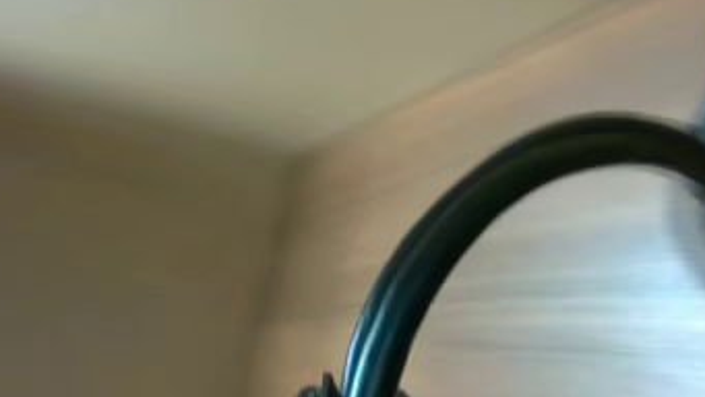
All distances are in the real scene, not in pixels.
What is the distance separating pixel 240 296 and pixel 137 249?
0.18 metres

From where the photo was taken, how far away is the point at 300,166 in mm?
990

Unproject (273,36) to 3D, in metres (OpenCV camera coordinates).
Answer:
(-0.078, -0.162, 0.665)

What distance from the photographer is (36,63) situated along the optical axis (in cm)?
81.9

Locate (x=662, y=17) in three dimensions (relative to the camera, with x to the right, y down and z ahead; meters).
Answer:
(0.209, -0.122, 0.443)

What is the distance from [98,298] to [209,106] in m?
0.34

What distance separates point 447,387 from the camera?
0.57 m

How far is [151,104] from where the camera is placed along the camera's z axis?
899 mm

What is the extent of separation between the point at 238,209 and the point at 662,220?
766 millimetres

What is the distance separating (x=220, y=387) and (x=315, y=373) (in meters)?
0.32

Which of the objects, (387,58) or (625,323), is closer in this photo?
(625,323)

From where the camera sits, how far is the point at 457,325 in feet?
1.88

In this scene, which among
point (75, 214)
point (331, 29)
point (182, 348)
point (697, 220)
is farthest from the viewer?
point (182, 348)

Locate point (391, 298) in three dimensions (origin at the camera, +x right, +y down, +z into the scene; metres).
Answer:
(0.005, 0.012, 0.081)

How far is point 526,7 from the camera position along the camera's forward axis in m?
0.55

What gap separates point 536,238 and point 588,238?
0.05 m

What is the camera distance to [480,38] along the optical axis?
603 millimetres

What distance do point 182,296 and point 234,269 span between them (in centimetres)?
9.1

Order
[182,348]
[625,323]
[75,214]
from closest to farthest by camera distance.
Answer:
1. [625,323]
2. [75,214]
3. [182,348]

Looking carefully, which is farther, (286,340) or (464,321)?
(286,340)

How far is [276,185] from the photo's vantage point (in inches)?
41.92

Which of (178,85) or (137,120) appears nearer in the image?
(178,85)

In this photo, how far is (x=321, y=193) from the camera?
89.6cm
